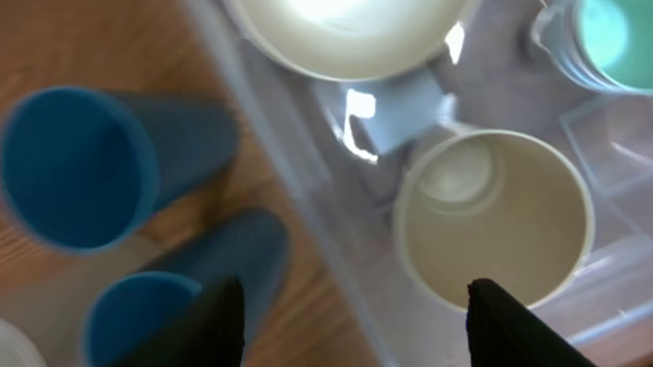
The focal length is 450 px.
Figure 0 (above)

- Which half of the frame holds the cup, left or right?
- Right
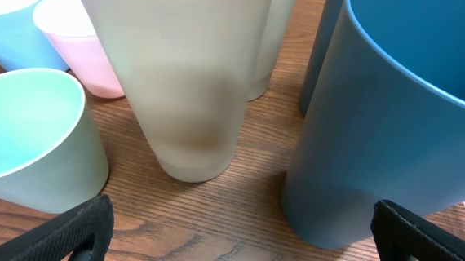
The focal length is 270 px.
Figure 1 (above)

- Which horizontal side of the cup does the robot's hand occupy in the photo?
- Right
